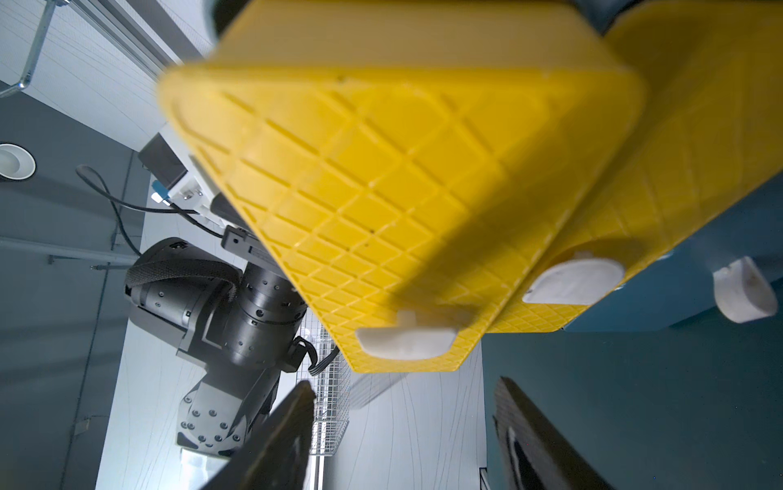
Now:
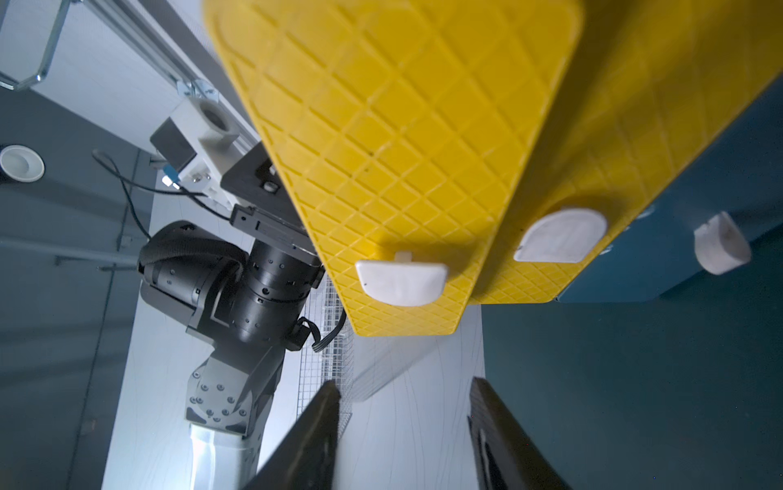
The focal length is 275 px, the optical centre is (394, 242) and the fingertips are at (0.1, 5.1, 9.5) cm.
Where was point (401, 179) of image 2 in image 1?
[406, 252]
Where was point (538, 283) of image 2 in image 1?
[544, 315]
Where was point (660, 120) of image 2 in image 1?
[692, 177]
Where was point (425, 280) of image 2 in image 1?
[432, 342]
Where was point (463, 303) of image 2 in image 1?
[469, 349]
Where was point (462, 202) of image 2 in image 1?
[475, 272]
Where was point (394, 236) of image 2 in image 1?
[396, 298]
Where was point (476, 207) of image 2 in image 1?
[490, 276]
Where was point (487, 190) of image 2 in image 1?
[504, 263]
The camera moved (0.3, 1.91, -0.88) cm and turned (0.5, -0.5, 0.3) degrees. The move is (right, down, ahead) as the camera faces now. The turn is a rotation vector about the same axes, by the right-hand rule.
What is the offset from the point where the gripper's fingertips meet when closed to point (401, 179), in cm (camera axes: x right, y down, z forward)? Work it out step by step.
Match in image 1: (406, 252)
Lens distortion: small
Without the rotation = (406, 252) rotated by (-0.5, 0.5, -0.3) degrees = (408, 254)
Disparity in y = 254 - 179 = 75 px
Pixels from centre = 254 - 242 = 12 px
Depth = (focal length × move down - pixels from centre × move ahead) / disparity = (275 × 1.91 - 12 × (-0.88)) / 75 = (525.25 - (-10.56)) / 75 = 535.81 / 75 = 7.1 cm
Right of the camera = (x - centre x) × depth / focal length = (401 - 394) × 7.1 / 275 = 0.2 cm
Down from the camera = (y - centre y) × depth / focal length = (179 - 242) × 7.1 / 275 = -1.6 cm
Offset = (right, down, depth) - fingertips = (0.2, -1.6, 7.1) - (0.1, 5.1, 9.5) = (0.1, -6.7, -2.4) cm
Between the fingers? no
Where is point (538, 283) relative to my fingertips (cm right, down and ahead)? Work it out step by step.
Match in image 1: (544, 315)
Lens distortion: small
Without the rotation = (544, 315) rotated by (-0.5, 0.5, -0.3) degrees = (548, 317)
Disparity in y = 317 - 283 = 34 px
Pixels from centre = 317 - 242 = 75 px
Depth = (focal length × move down - pixels from centre × move ahead) / disparity = (275 × 1.91 - 75 × (-0.88)) / 34 = (525.25 - (-66)) / 34 = 591.25 / 34 = 17.4 cm
Right of the camera ≈ 9.1 cm
Down from the camera ≈ 2.4 cm
Offset = (right, down, depth) - fingertips = (9.1, 2.4, 17.4) - (0.1, 5.1, 9.5) = (9.0, -2.7, 7.9) cm
Between the fingers? no
